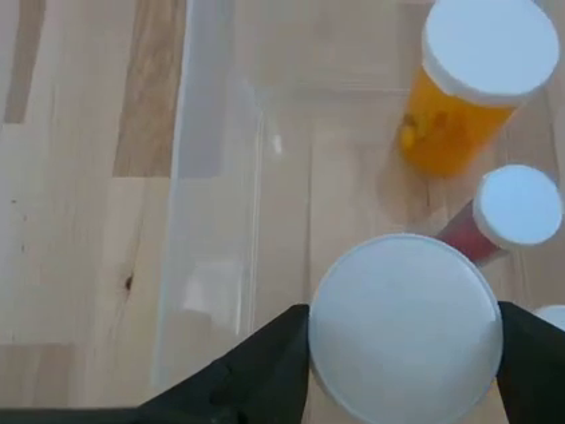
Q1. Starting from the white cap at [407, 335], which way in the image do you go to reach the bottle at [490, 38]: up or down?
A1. Up

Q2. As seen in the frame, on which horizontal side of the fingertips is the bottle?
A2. Right

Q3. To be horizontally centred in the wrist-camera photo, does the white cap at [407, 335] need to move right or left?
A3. Left

